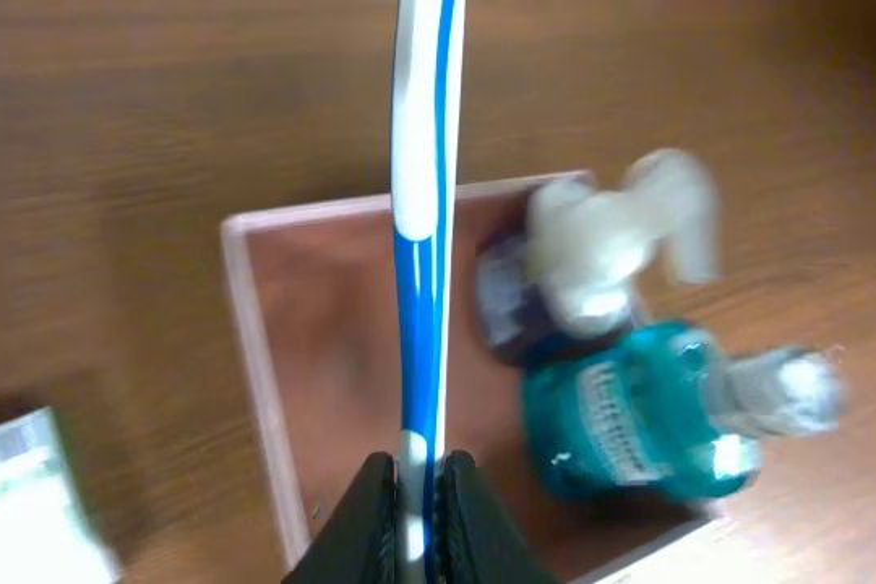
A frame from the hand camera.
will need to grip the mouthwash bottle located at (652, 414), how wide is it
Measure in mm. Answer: Roughly 80 mm
